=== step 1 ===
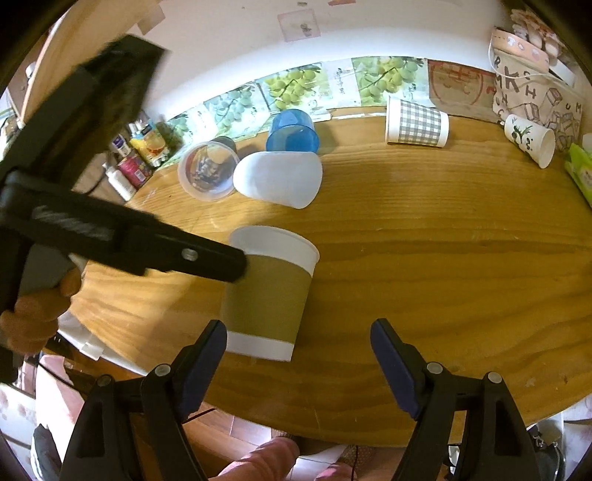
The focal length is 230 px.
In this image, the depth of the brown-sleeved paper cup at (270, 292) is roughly 13.9 cm.
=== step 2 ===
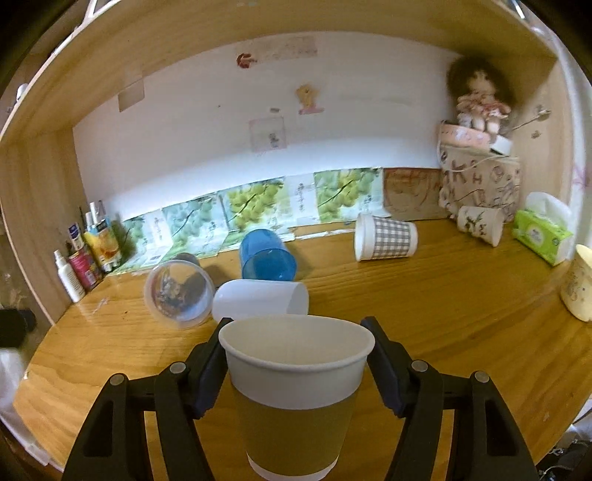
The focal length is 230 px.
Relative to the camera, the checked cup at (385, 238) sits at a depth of 29.5 cm.
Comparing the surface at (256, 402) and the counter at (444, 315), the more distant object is the counter at (444, 315).
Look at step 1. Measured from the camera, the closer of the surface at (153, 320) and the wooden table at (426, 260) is the wooden table at (426, 260).
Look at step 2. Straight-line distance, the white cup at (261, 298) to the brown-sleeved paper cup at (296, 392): 14.4 cm.
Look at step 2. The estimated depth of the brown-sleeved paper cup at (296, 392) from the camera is 6.9 cm.
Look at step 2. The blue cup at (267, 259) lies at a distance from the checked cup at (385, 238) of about 15.9 cm.
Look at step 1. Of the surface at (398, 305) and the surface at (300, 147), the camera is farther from the surface at (300, 147).
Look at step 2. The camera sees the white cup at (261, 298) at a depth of 20.8 cm.
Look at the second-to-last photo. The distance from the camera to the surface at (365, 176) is 25.0 cm.
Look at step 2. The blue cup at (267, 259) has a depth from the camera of 28.3 cm.
